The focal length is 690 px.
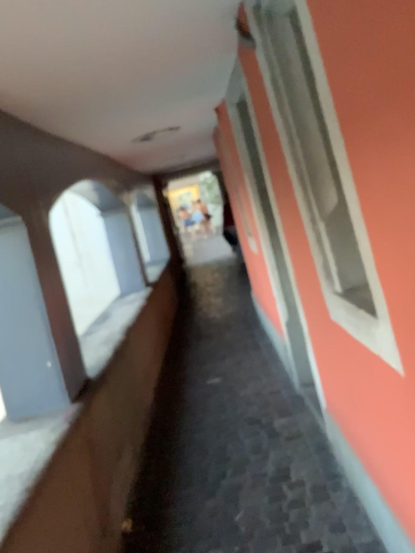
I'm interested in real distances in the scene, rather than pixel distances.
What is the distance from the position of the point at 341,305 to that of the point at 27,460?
1.21m

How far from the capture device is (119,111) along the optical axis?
383cm

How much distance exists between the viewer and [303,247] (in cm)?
260

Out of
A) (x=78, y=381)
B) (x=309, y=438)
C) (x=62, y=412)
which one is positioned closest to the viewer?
(x=62, y=412)

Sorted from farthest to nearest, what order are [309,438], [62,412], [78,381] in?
[309,438] → [78,381] → [62,412]

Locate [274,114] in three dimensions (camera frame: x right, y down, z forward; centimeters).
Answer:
(24, -58, 248)

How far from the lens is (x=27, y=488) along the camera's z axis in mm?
2156

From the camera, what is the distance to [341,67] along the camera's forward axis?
1401mm

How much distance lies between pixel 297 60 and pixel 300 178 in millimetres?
498

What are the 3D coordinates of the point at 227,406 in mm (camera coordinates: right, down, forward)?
(128, 847, 4498)

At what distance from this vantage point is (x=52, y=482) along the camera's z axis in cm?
241

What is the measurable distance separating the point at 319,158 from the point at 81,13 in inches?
33.2

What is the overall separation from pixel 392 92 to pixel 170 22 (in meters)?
1.44

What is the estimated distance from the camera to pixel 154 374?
196 inches

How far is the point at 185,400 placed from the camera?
477 cm

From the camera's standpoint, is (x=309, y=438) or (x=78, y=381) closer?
(x=78, y=381)

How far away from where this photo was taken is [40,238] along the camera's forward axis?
3.12 m

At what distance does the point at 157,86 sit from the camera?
3.37m

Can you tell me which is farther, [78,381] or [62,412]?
[78,381]

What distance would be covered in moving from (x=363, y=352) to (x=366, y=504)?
780mm

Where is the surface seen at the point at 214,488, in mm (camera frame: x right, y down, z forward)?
(34, 1028, 3345)

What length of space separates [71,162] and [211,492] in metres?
2.23
